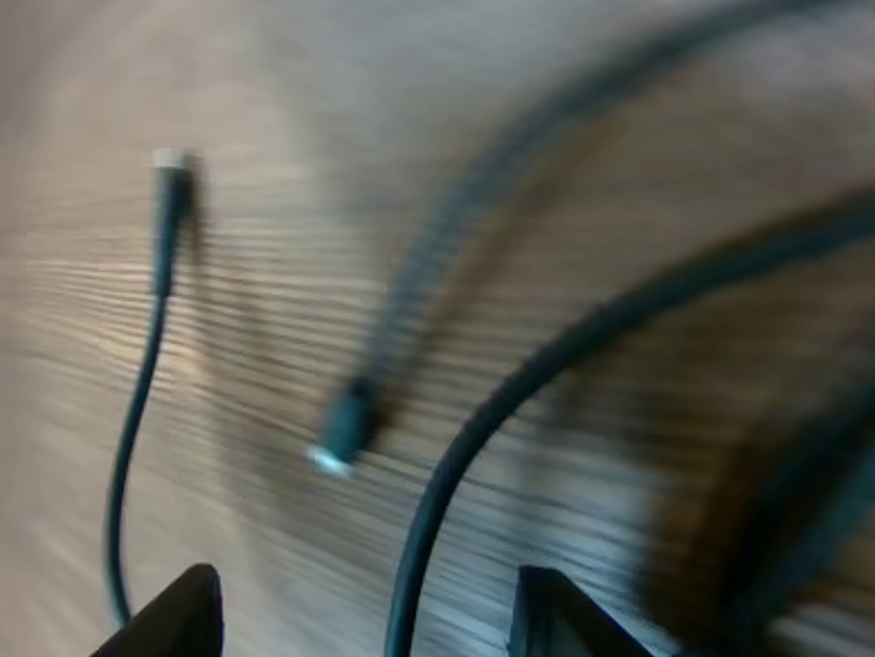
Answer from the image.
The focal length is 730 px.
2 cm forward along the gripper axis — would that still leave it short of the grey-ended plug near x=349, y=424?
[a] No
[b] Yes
b

